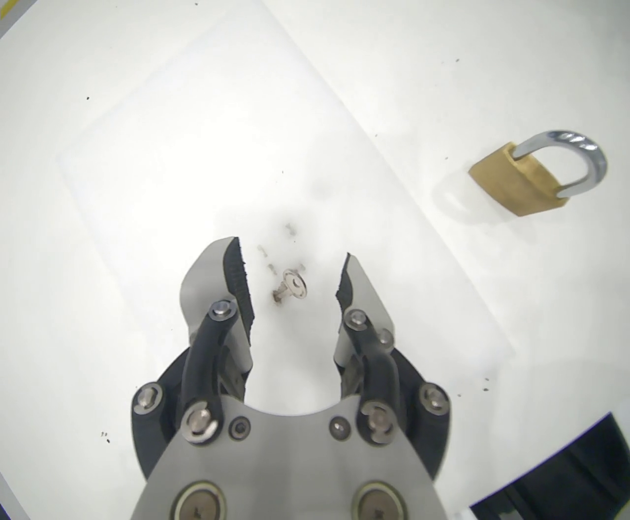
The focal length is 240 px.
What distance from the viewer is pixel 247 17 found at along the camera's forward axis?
165 mm

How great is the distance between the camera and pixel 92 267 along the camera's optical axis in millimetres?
174

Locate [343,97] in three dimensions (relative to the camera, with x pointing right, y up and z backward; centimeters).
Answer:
(3.1, 11.4, -15.8)

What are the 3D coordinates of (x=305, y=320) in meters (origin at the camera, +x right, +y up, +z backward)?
(0.005, -0.038, -0.158)

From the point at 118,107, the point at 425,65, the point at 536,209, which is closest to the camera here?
the point at 536,209

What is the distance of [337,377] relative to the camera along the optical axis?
15.6cm

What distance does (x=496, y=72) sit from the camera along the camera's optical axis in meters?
0.148

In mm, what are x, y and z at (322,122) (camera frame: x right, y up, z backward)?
(16, 96, -158)

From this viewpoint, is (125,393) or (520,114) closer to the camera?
(520,114)

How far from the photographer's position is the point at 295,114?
160mm

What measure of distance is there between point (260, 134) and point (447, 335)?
0.185 metres

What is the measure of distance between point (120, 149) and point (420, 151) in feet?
0.717

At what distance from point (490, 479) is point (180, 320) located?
24.5 centimetres

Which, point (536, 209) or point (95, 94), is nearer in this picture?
point (536, 209)

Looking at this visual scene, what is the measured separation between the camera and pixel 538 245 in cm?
14.5

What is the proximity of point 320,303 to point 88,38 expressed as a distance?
301 mm

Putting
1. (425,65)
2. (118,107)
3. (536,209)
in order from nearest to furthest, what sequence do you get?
(536,209) < (425,65) < (118,107)

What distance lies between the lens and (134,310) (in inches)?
6.70

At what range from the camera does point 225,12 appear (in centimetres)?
16.7

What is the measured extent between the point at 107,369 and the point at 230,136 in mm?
198

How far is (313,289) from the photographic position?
0.158 m

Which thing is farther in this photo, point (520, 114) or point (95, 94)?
point (95, 94)

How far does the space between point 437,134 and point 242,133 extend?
0.435 ft
